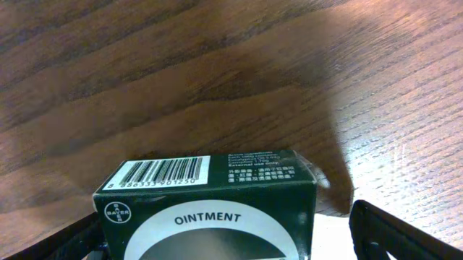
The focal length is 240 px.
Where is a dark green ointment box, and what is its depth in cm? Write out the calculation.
Pixel: (210, 198)
Edges: (94, 205), (315, 205)
Apparent size = 315 - 94 = 221 px
Physical size ≈ 6.2 cm
Depth = focal length * physical size / apparent size = 240 * 6.2 / 221 = 6.7 cm
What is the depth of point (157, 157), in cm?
9.1
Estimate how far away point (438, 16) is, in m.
0.077
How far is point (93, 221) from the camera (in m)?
0.076
